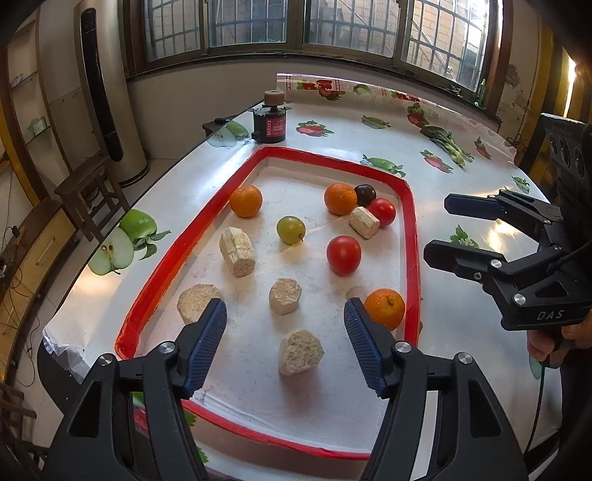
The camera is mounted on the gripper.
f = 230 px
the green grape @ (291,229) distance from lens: 21.2 cm.
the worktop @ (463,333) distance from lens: 15.9 cm.
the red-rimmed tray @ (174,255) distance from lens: 18.2 cm.
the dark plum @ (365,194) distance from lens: 25.1 cm.
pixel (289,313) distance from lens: 17.6 cm.
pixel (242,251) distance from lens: 18.4 cm.
